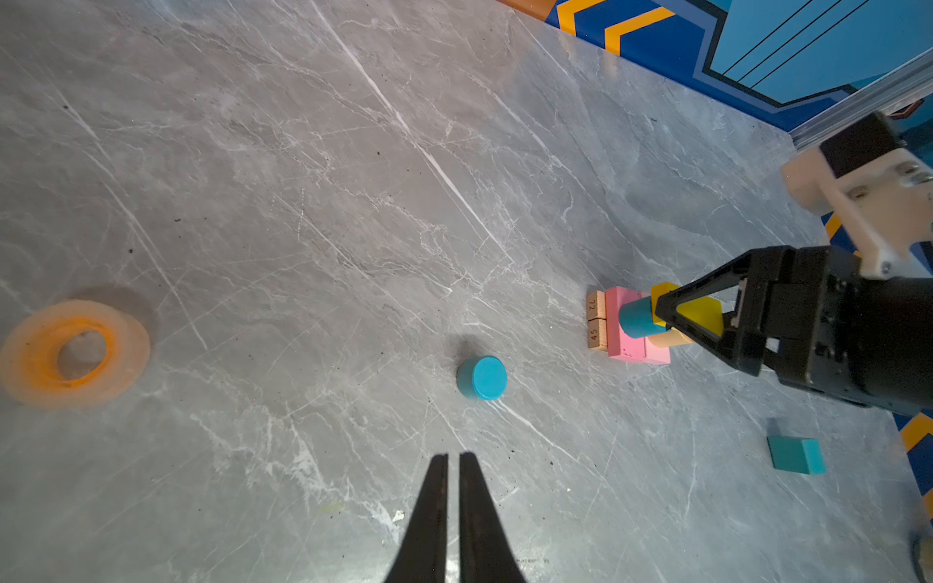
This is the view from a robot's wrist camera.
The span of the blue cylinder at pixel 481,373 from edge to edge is 1.5 inches.
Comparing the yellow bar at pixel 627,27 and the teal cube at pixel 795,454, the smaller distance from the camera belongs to the teal cube.
